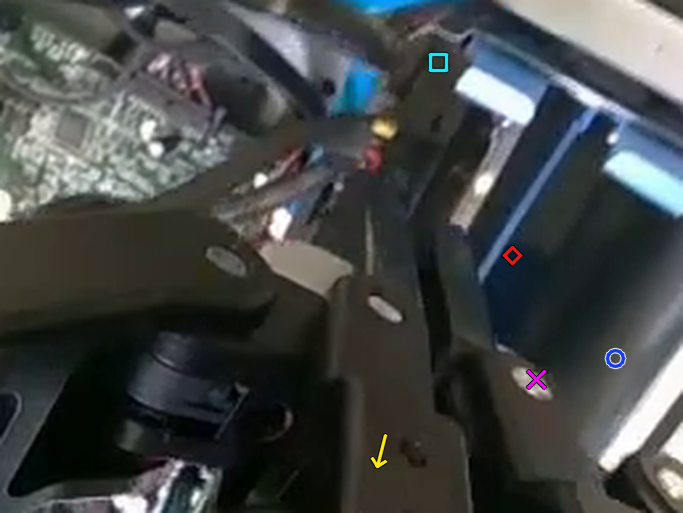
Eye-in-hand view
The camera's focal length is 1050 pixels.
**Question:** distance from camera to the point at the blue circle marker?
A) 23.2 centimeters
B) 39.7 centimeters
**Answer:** A

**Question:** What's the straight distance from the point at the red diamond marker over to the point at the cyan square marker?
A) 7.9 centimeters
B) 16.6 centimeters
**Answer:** B

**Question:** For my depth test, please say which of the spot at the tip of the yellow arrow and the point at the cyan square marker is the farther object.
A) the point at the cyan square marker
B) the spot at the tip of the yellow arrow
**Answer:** A

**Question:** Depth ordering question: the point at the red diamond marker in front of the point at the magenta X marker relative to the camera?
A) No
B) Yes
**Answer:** A

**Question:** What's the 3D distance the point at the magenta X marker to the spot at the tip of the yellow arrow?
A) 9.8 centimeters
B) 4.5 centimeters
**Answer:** B

